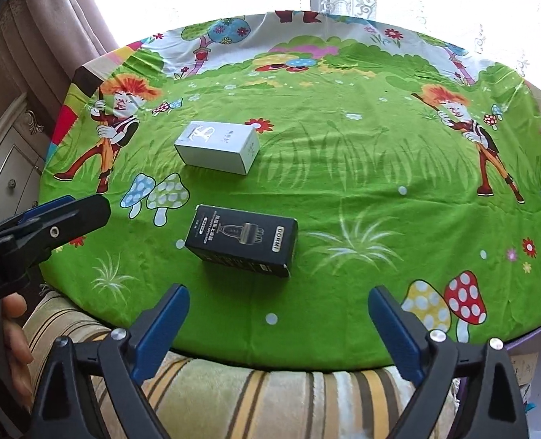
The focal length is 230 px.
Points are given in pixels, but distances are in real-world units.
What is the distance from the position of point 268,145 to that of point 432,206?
19.6 cm

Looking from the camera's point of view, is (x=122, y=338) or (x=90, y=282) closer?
(x=122, y=338)

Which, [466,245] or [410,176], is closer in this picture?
[466,245]

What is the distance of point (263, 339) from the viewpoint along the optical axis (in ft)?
0.566

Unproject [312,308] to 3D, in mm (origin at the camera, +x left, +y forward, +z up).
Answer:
(-34, 179, -73)

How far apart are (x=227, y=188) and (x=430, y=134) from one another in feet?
0.902

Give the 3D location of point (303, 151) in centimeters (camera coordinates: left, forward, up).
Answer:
(-3.7, 25.4, 7.7)

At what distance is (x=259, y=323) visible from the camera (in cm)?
17.9

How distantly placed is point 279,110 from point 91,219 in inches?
10.60

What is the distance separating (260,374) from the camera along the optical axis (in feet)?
0.495

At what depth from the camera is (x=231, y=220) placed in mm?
180

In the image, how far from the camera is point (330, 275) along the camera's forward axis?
0.189m

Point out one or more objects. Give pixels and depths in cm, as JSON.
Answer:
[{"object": "white box", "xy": [219, 146], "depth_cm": 22.4}, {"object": "soft green cartoon-print cloth", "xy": [351, 173], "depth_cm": 23.2}, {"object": "glossy black box", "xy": [243, 244], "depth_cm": 17.0}]

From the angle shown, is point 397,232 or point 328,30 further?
point 328,30

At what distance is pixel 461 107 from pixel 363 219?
0.331 metres

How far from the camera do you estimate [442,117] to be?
0.867ft

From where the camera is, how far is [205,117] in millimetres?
307

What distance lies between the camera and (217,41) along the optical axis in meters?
0.413
